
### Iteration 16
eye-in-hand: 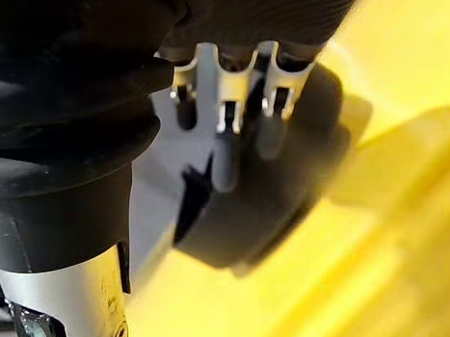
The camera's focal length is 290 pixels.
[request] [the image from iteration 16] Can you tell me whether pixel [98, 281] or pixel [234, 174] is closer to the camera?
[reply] pixel [98, 281]
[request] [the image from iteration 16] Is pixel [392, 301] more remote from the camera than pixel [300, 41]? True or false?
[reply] True

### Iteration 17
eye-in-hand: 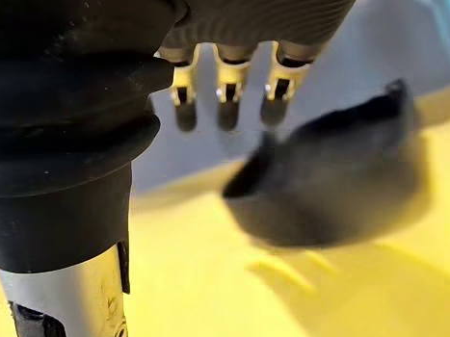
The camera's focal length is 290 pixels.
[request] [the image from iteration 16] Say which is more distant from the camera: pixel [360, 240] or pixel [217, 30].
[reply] The more distant is pixel [360, 240].
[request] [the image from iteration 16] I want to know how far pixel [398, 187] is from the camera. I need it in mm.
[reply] 163 mm from the camera.
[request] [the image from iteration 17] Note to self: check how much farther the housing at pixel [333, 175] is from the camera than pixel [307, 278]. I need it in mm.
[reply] Around 40 mm deeper.
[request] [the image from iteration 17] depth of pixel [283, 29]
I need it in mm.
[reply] Roughly 92 mm.
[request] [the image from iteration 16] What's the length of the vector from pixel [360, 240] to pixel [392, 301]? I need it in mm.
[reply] The distance is about 31 mm.
